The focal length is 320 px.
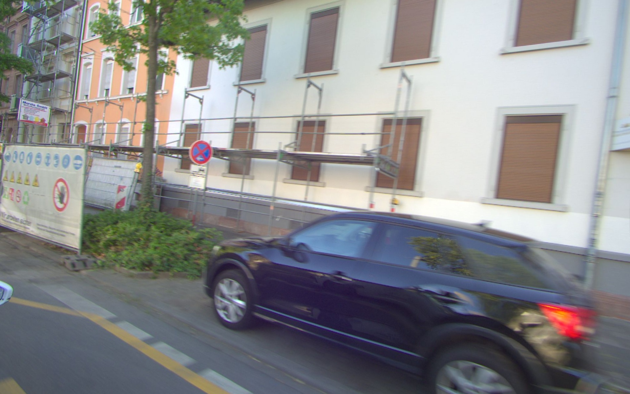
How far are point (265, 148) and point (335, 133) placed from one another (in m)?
2.61

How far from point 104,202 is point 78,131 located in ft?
32.5

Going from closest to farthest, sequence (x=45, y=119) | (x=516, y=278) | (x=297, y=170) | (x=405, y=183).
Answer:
(x=516, y=278)
(x=405, y=183)
(x=297, y=170)
(x=45, y=119)

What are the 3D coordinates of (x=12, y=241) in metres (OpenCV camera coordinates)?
(-6.38, 0.72, 6.78)

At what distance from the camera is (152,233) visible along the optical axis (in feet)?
21.0

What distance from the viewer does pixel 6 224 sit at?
23.3 feet

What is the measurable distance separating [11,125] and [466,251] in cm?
3281

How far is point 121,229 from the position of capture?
6.14 meters

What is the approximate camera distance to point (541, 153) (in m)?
6.73

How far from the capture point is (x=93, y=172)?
12.7 meters

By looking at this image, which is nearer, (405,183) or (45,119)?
(405,183)

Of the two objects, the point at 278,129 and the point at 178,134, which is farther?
the point at 178,134

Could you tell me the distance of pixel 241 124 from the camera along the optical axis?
11.4 meters

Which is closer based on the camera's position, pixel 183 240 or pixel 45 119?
pixel 183 240

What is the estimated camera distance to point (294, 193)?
394 inches

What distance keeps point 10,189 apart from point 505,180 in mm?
10743

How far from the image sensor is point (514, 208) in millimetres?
6918

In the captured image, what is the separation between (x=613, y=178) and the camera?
6.12m

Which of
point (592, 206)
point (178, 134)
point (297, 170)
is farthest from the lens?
point (178, 134)

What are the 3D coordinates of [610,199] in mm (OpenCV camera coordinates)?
(5568, -120, 6125)

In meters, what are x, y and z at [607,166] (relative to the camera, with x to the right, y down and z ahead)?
(5.47, -0.71, 6.08)

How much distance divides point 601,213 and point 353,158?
4.88 metres

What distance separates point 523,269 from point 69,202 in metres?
6.97
